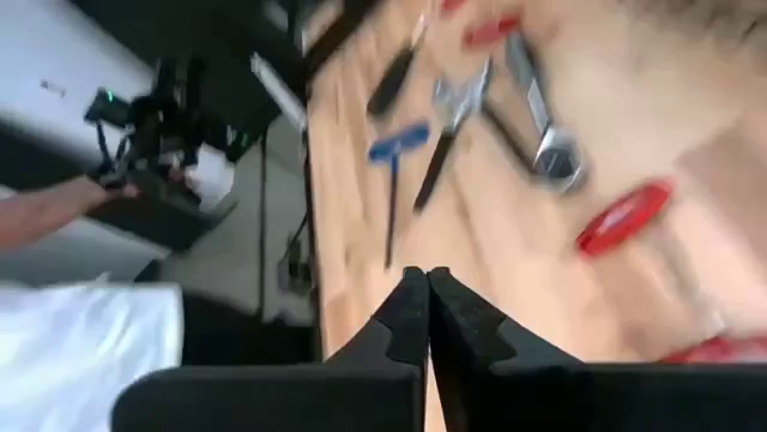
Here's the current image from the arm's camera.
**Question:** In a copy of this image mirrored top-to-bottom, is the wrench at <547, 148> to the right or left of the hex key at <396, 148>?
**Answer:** right

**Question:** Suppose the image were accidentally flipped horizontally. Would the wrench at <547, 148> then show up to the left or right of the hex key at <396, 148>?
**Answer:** left

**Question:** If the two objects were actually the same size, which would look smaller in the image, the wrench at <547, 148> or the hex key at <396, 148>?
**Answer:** the hex key

